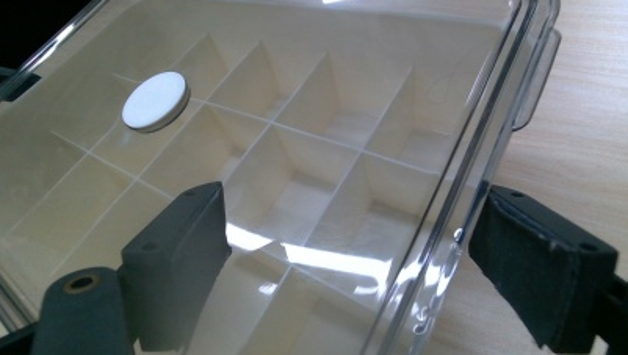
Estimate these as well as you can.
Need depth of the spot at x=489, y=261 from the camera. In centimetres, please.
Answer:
The depth of the spot at x=489, y=261 is 8.9 cm.
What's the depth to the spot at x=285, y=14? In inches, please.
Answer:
Along the camera's viewing axis, the spot at x=285, y=14 is 8.3 in out.
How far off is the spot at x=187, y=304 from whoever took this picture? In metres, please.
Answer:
In this image, the depth of the spot at x=187, y=304 is roughly 0.073 m.
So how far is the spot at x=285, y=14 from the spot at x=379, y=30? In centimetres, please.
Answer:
As the crow flies, the spot at x=285, y=14 to the spot at x=379, y=30 is 6.3 cm.
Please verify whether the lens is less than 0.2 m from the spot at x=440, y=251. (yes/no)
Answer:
yes
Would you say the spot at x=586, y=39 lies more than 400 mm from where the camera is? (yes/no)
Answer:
no
